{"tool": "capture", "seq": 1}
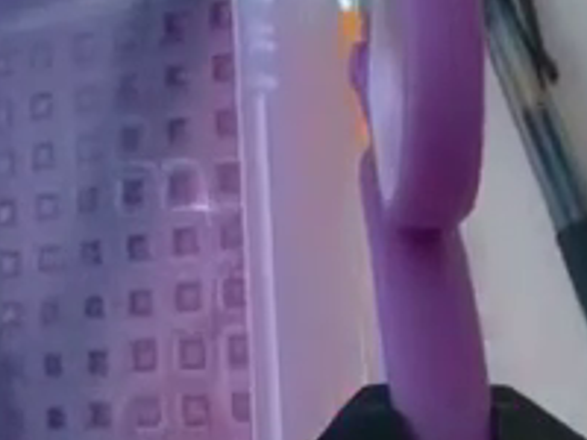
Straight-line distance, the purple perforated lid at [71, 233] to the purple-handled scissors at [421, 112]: 235 mm.
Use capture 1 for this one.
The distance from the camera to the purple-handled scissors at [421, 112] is 88 mm.
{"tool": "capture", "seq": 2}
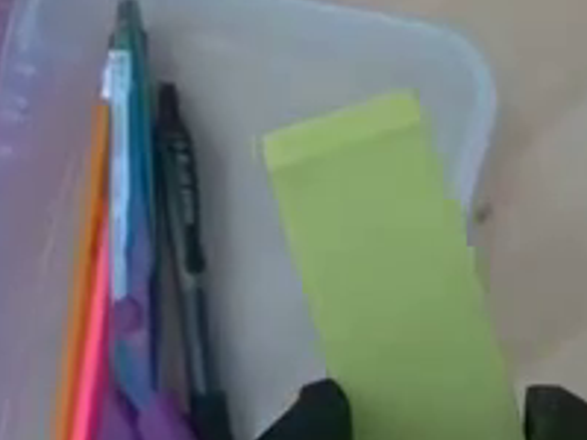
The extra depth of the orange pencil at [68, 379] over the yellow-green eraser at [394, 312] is 167 mm.
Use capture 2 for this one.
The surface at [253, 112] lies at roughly 268 mm from the camera.
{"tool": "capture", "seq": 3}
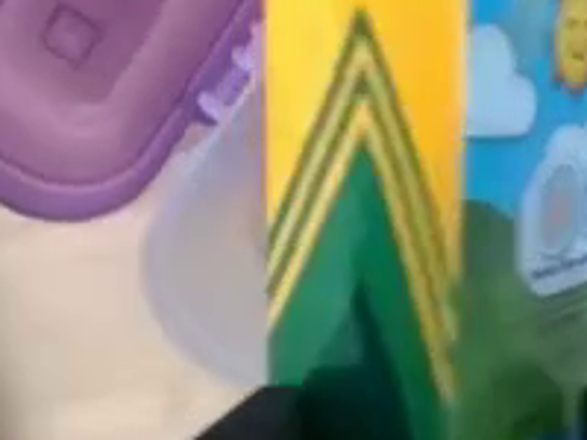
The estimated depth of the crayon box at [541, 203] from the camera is 91 mm.
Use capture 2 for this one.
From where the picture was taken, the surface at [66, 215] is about 279 mm away.
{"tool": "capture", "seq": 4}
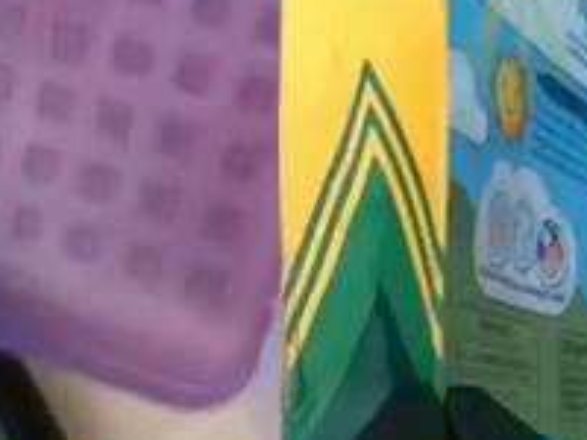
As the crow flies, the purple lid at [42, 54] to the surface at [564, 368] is 163 mm.
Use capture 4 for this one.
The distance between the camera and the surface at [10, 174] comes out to 244 mm.
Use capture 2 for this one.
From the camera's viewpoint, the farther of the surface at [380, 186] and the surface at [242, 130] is the surface at [242, 130].
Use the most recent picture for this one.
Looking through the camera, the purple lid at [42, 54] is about 239 mm away.
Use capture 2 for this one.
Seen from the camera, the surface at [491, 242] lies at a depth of 246 mm.
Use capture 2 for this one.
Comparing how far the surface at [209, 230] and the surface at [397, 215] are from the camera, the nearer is the surface at [397, 215].
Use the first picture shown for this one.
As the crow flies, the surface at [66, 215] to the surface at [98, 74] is 46 mm.
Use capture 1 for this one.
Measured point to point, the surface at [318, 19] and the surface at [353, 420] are 166 mm apart.
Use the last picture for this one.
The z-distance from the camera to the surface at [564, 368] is 123 mm.
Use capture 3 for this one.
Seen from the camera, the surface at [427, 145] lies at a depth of 84 mm.
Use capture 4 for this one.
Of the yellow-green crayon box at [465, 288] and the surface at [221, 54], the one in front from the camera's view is the yellow-green crayon box at [465, 288].
